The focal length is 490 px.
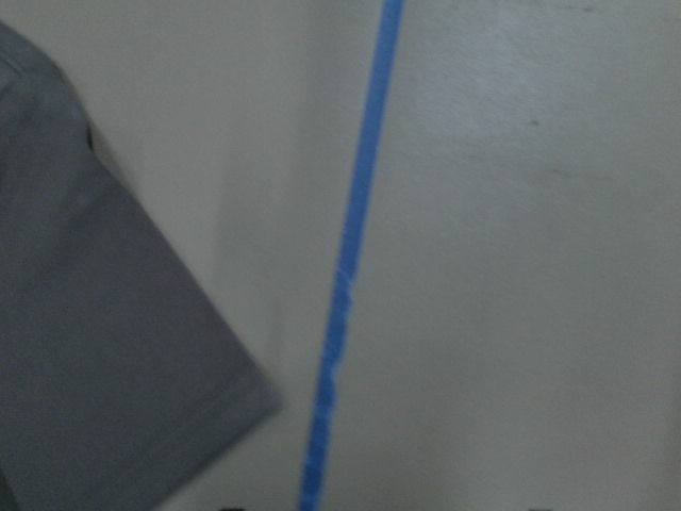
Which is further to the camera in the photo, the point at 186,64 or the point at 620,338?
the point at 186,64

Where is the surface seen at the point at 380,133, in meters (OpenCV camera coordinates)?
(0.018, -0.058, 0.235)

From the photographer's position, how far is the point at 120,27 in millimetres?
255

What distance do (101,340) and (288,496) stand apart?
114mm

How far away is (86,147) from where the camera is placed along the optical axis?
0.248 metres

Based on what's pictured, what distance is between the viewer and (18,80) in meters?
0.256

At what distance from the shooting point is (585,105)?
0.745ft

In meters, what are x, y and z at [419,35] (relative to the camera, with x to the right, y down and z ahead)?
(0.038, -0.106, 0.239)

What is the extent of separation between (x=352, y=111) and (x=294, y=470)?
0.169m

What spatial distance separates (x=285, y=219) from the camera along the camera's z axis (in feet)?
0.770

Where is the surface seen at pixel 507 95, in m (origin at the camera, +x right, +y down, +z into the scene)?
(0.078, -0.075, 0.231)

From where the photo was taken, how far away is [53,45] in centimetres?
25.7

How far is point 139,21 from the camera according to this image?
0.254 metres

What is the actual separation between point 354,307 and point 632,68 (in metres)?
0.169

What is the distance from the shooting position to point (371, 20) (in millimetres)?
242

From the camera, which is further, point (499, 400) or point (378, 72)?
point (378, 72)

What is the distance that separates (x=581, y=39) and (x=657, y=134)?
5.6 cm

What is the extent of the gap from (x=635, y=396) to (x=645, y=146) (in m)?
0.111

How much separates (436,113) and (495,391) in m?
0.130

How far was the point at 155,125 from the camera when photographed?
0.810 ft

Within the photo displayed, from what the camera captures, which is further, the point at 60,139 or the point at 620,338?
the point at 60,139
